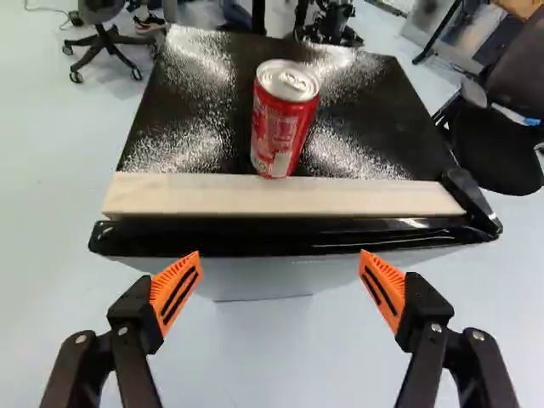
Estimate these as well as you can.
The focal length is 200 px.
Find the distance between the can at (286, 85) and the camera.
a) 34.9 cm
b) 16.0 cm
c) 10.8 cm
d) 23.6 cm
b)

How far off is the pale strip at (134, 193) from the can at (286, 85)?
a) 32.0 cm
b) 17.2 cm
b)

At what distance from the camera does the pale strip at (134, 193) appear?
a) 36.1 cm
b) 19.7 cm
b)

